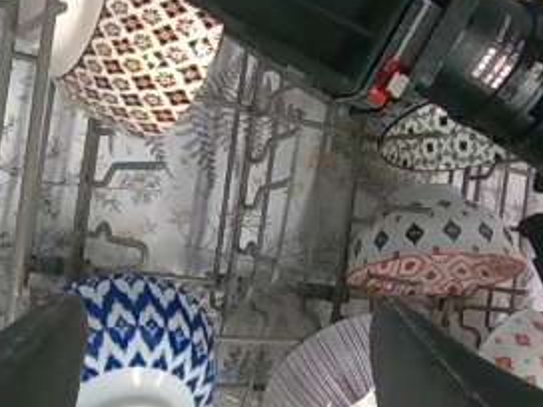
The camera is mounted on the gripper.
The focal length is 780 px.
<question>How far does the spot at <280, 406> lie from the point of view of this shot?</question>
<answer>45.4 cm</answer>
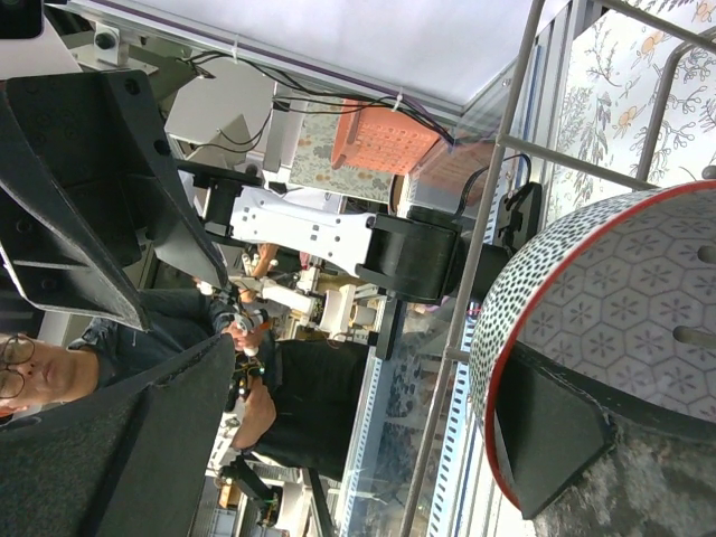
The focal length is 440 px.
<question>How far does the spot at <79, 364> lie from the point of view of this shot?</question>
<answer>103.0 cm</answer>
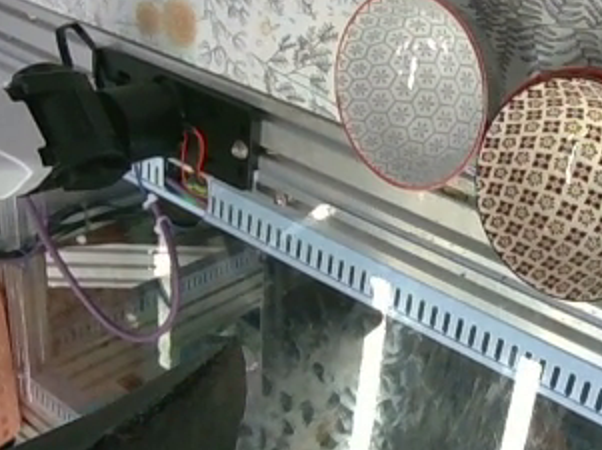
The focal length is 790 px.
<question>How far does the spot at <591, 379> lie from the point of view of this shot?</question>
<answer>49.1 cm</answer>
